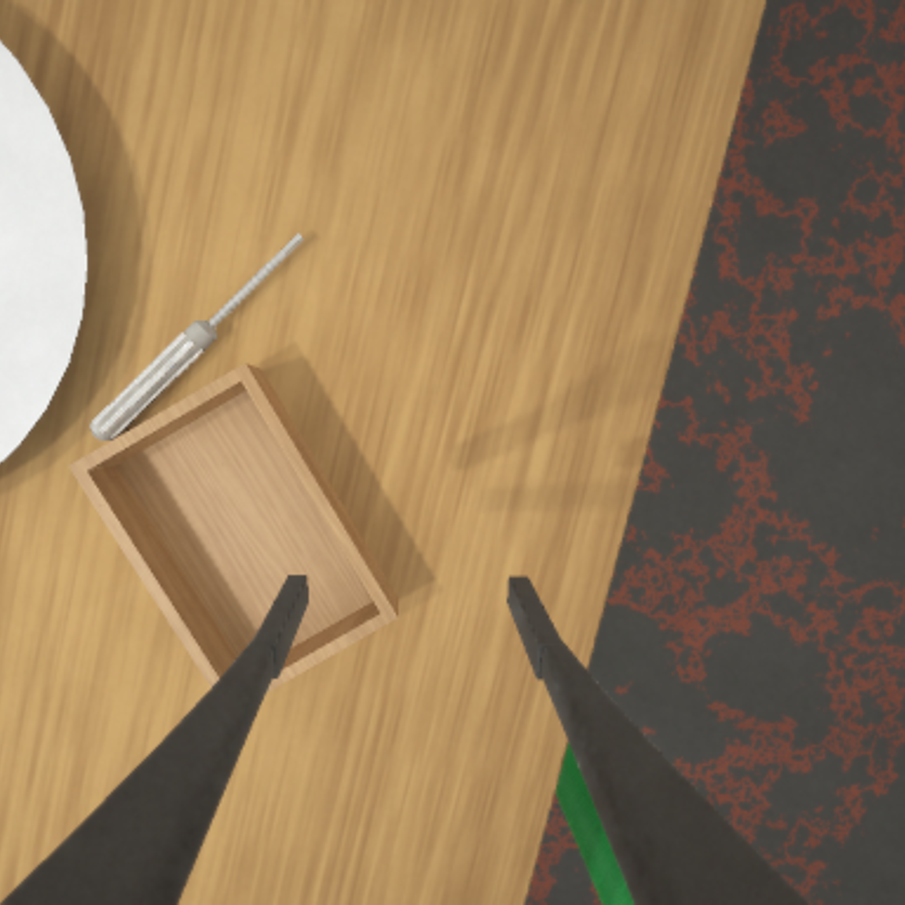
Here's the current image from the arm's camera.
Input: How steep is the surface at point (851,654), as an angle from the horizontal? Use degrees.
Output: 0°.
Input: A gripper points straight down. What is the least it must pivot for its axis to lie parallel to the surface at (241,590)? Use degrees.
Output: 90°.
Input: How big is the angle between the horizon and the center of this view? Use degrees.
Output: 82°.
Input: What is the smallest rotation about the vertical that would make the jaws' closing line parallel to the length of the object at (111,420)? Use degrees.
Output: 44°.
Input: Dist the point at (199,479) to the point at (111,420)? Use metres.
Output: 0.04 m.
